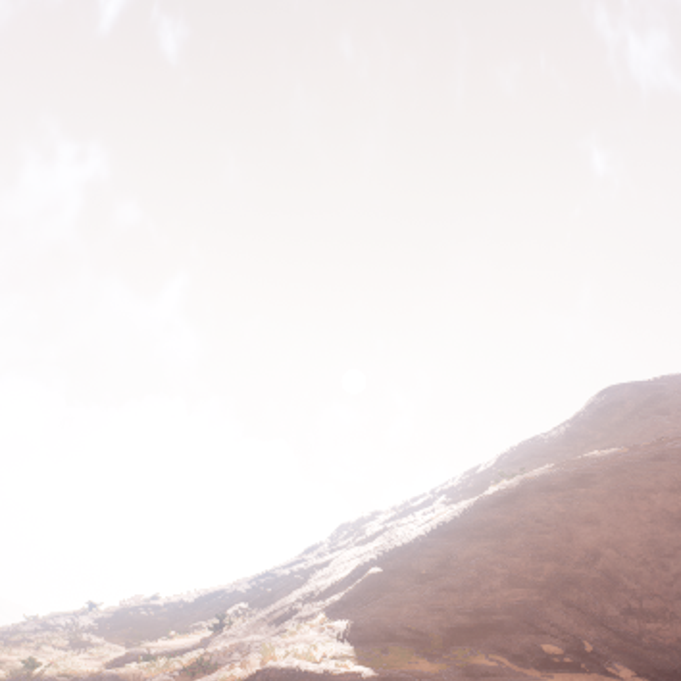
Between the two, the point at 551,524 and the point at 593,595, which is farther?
the point at 551,524

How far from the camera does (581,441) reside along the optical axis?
3060 centimetres

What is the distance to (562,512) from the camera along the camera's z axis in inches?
620

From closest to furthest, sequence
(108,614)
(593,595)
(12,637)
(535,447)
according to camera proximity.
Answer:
(593,595)
(12,637)
(108,614)
(535,447)

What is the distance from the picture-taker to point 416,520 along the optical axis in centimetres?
2641

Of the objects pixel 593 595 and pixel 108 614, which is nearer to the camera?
pixel 593 595

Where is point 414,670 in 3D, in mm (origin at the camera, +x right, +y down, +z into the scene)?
(1312, 5943, 10164)

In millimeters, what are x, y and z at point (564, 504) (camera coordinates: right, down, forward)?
(6292, 4681, 16065)

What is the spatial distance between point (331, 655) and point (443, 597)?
3242 mm

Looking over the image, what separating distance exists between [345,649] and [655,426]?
895 inches

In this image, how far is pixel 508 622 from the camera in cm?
1184

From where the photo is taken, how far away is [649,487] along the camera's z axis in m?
15.5

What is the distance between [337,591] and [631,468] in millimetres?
9263

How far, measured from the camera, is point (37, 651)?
24.9 metres

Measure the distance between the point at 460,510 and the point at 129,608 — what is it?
20.5 m

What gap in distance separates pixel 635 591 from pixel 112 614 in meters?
25.6

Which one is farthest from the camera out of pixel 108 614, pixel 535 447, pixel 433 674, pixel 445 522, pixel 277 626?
pixel 535 447

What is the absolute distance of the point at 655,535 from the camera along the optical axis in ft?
46.0

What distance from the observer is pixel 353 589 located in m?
15.8

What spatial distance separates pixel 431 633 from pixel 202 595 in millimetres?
21992

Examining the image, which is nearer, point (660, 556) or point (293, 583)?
point (660, 556)

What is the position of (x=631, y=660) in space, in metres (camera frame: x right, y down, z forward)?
(5.61, 6.21, 10.44)

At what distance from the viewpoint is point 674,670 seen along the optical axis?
34.0 feet
